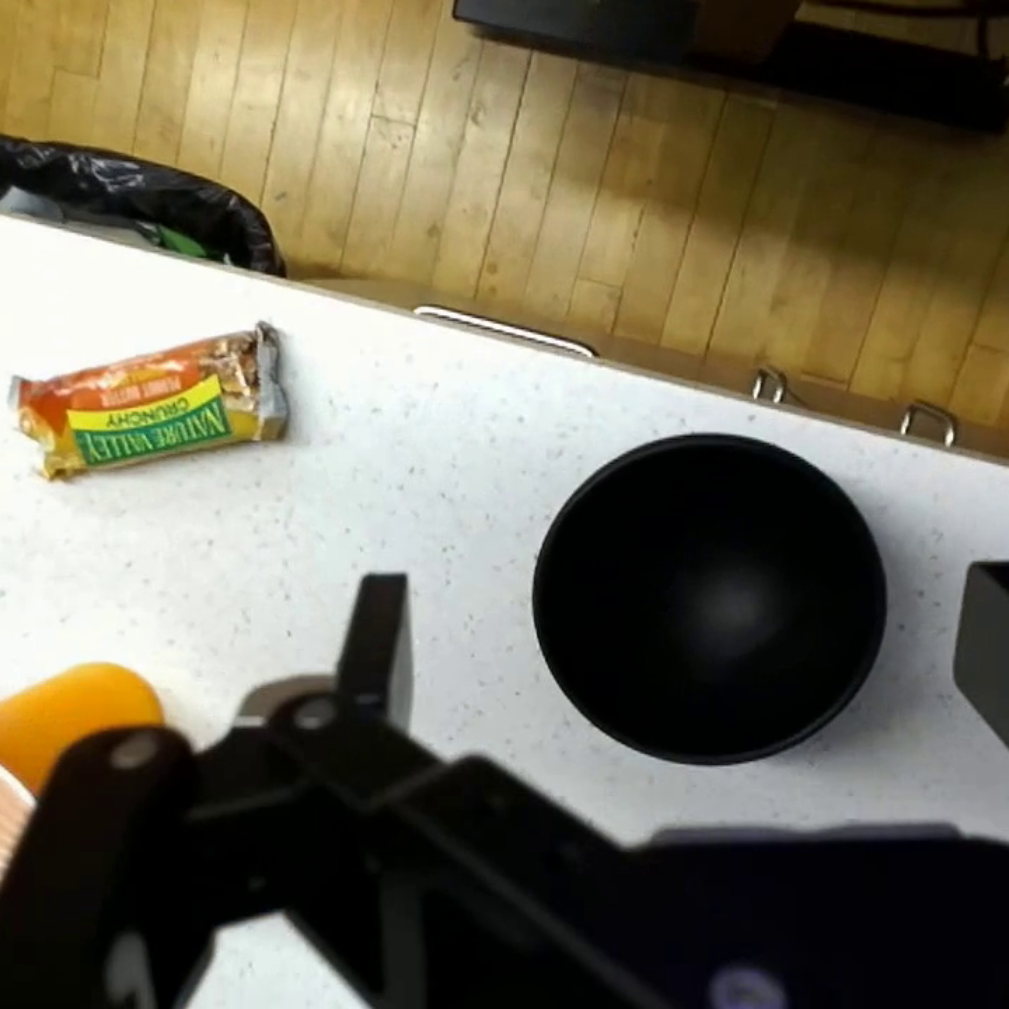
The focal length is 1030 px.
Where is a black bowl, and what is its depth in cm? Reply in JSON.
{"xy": [711, 593], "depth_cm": 42.1}
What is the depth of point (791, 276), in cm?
129.7
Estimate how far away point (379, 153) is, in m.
1.327
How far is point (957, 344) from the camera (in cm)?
128.5
